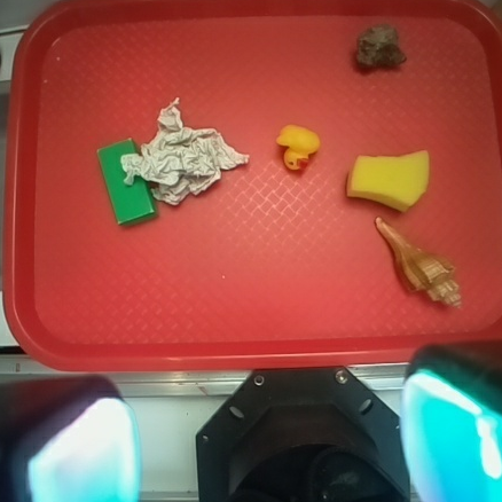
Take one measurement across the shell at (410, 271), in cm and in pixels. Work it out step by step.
Actual size ≈ 3.0 cm
Edges: (402, 284), (424, 252)
Apparent size = √((424 - 402)² + (284 - 252)²) = 39 px
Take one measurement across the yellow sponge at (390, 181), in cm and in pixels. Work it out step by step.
Actual size ≈ 6.4 cm
Edges: (347, 181), (428, 181)
Apparent size = 428 - 347 = 81 px
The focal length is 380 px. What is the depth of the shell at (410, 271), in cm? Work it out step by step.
Depth = focal length × actual size / apparent size = 380 × 3.0 / 39 = 29.2 cm
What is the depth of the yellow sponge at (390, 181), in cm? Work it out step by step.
Depth = focal length × actual size / apparent size = 380 × 6.4 / 81 = 30.0 cm
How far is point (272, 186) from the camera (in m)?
0.308
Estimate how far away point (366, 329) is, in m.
0.301
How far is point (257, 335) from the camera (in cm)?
29.9
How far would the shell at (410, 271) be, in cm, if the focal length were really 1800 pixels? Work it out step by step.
Depth = focal length × actual size / apparent size = 1800 × 3.0 / 39 = 138.5 cm
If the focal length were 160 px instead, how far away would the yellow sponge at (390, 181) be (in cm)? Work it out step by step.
Depth = focal length × actual size / apparent size = 160 × 6.4 / 81 = 12.6 cm
